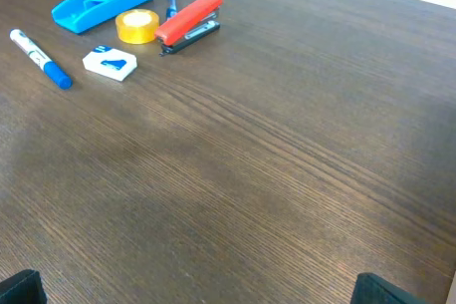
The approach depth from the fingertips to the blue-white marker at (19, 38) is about 34.2 cm.
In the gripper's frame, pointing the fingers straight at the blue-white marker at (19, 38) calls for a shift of 21.9 cm to the left and 5.2 cm up.
